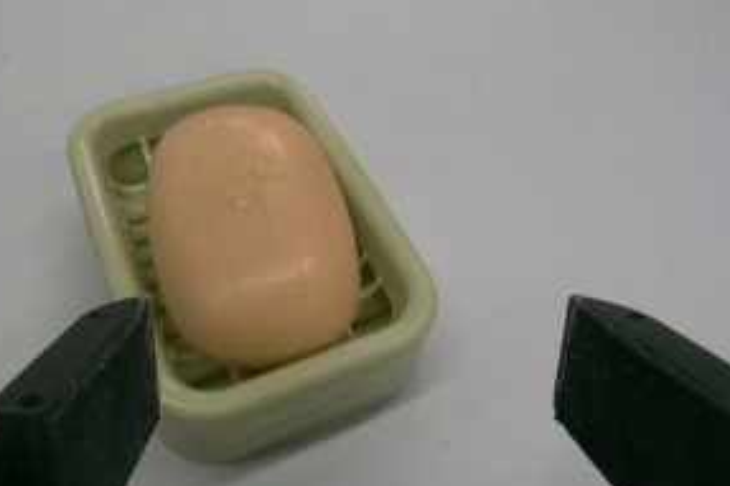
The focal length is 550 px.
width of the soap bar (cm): 5.5
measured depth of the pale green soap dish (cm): 13.4
